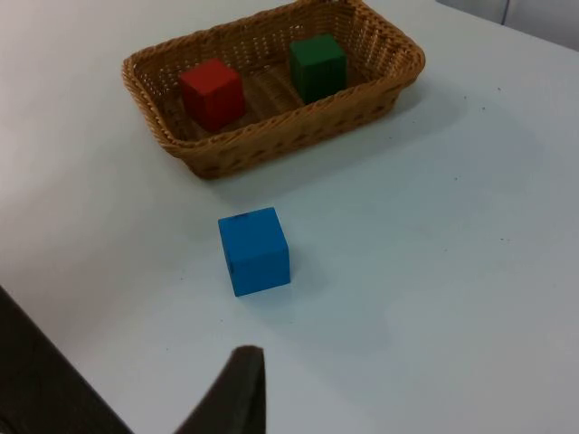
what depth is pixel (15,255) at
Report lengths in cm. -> 51.5 cm or so.
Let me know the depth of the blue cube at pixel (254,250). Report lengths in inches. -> Somewhere near 17.4 in.
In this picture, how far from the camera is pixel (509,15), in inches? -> It's about 29.8 in away.
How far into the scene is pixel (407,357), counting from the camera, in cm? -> It's about 42.9 cm away.
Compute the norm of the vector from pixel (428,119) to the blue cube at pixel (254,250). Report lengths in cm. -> Roughly 28.9 cm in a straight line.
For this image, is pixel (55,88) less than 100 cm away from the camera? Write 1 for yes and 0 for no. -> 1
